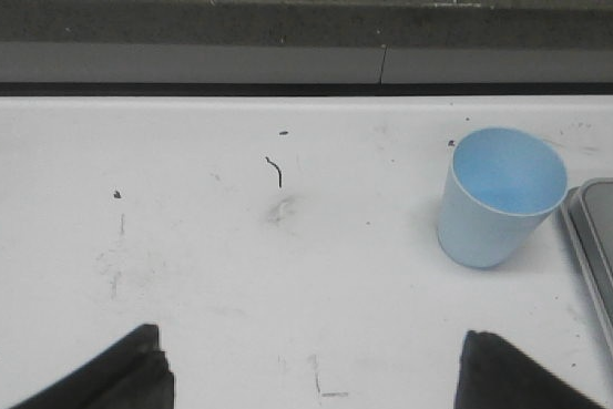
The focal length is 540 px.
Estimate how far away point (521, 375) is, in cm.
9.1
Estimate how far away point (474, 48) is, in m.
0.464
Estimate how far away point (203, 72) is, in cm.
48.3
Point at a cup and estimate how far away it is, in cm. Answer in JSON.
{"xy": [507, 177], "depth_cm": 40.0}
